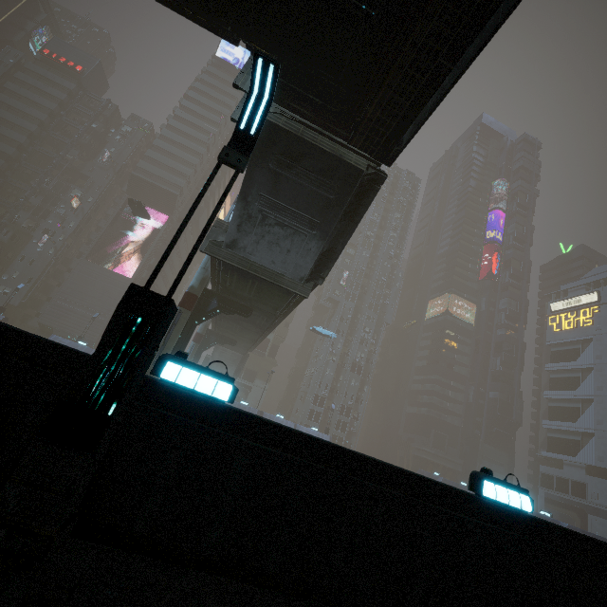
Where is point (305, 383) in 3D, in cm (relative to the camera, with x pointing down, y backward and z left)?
(1843, -6981, -55)

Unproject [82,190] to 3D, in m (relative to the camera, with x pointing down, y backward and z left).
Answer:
(-21.58, -57.78, 42.16)

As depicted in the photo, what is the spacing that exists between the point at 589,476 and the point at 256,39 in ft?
245

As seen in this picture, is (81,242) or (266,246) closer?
(266,246)

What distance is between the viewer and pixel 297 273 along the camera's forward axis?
14.7 meters

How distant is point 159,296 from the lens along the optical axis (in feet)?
13.3

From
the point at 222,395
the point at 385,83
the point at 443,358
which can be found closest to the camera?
the point at 222,395

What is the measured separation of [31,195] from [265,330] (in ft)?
188

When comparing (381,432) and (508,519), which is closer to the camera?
(508,519)

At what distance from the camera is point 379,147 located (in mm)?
9445

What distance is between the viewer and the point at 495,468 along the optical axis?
65.4 metres

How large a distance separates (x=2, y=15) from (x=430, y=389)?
415 ft

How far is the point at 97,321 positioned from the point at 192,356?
3094 centimetres

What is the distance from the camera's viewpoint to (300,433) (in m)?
4.90

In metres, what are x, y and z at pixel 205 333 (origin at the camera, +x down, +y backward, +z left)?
(3.24, -32.91, 10.64)

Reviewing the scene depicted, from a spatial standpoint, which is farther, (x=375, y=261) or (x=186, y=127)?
(x=375, y=261)

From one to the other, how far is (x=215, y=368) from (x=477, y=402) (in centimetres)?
5911

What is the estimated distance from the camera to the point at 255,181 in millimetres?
12289

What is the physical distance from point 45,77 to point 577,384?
119 meters

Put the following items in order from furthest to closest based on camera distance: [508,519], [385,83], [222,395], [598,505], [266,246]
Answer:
[598,505] > [266,246] > [385,83] > [508,519] > [222,395]

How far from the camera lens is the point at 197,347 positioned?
31.9 m

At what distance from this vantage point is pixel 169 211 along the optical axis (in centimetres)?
5947

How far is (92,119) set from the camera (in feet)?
196
